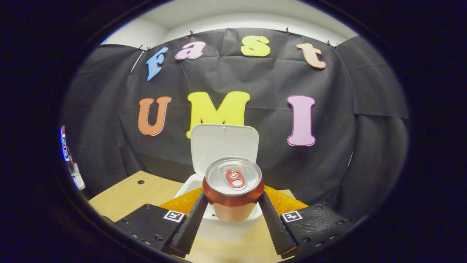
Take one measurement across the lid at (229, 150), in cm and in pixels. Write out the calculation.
Real size ~ 18.6 cm
Edge pixels: (191, 150), (257, 150)
Apparent size = 257 - 191 = 66 px
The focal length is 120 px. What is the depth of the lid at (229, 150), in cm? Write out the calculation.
Distance = focal length * real size / apparent size = 120 * 18.6 / 66 = 33.8 cm
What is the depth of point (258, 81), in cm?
56.1
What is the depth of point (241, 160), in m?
0.121
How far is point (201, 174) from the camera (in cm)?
34.2
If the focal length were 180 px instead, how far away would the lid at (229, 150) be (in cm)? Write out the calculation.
Distance = focal length * real size / apparent size = 180 * 18.6 / 66 = 50.7 cm
